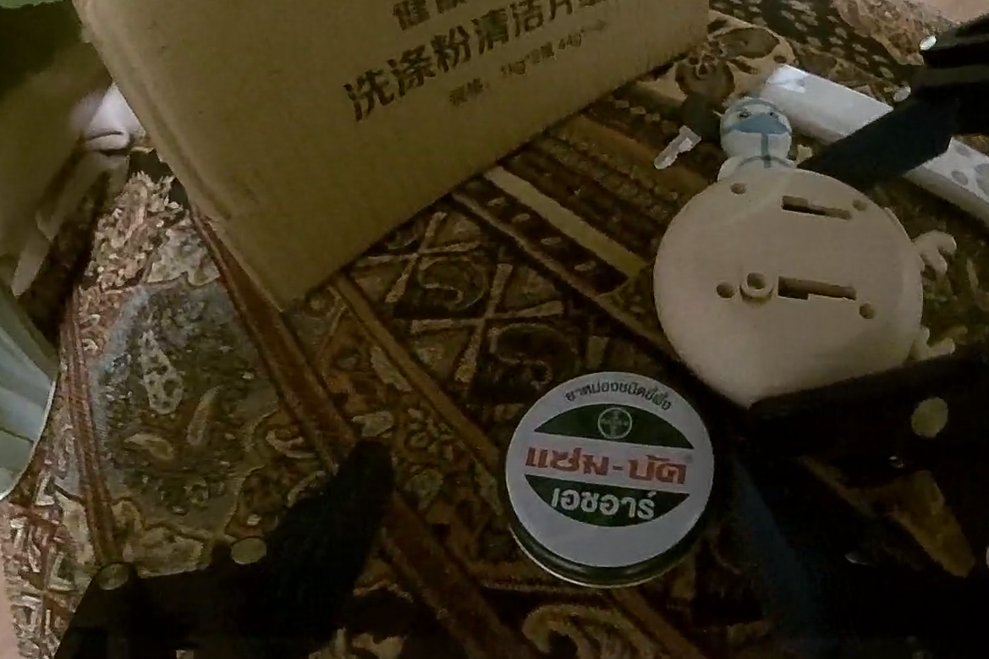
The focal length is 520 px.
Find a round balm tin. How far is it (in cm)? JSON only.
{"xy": [610, 482], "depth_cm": 10.0}
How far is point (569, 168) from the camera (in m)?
0.18
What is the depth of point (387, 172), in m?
0.15
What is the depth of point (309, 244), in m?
0.15
